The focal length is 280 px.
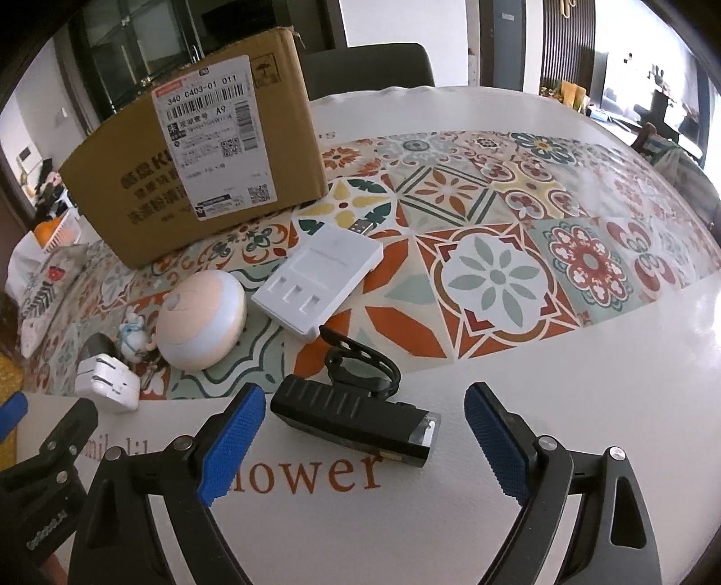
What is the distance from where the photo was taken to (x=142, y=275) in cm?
22.3

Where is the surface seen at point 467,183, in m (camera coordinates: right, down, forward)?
(0.095, -0.117, 0.225)

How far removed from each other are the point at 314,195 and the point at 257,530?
0.800 ft

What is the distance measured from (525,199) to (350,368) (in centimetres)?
21.0

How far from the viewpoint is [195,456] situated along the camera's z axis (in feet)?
0.21

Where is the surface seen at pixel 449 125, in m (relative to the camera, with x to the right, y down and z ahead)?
(0.118, -0.255, 0.310)

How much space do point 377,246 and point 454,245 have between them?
5.8cm

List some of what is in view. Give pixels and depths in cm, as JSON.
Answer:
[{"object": "black bike light", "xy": [356, 421], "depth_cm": 10.4}]

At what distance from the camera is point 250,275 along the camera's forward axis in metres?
0.19

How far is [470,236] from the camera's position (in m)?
0.19

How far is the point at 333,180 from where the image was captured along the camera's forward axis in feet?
0.82

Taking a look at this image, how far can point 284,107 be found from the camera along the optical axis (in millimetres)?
150

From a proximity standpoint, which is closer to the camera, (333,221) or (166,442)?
(166,442)

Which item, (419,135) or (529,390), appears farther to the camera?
(419,135)

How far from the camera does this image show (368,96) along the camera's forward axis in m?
0.44

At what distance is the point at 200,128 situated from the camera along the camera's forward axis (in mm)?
142

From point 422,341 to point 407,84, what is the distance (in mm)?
752

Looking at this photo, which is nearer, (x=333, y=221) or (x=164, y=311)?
(x=164, y=311)
